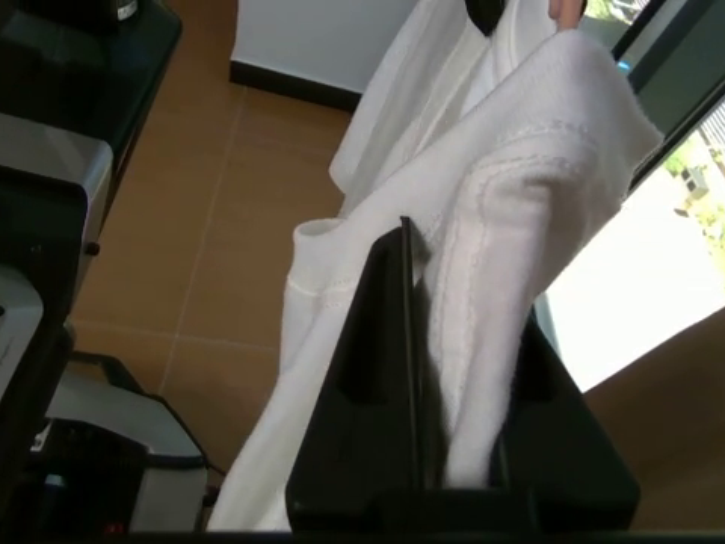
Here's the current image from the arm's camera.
<question>Tell me: the spot at (8, 256) or the spot at (260, 278), which is nearer the camera?</question>
<answer>spot at (8, 256)</answer>
<question>For my depth test, please say which of the spot at (230, 269) and the spot at (216, 417) is the farther object.</question>
<answer>spot at (230, 269)</answer>
<question>Would you say the spot at (650, 299) or the spot at (136, 416) is farther from the camera?</question>
<answer>spot at (650, 299)</answer>
<question>Range to the spot at (212, 242), in centimeters? Round it.</question>
<answer>139</answer>
<question>I need the actual distance from the spot at (8, 256) to the spot at (230, 269), not the on-screen one. (in centimeters) Round it.</question>
<answer>108</answer>
<question>how far away is the spot at (216, 417) from the spot at (136, 416)
(in centimeters) Round it.</question>
<answer>26</answer>
<question>need distance the spot at (260, 278) to the spot at (212, 242)
(in centimeters) Round it.</question>
<answer>17</answer>
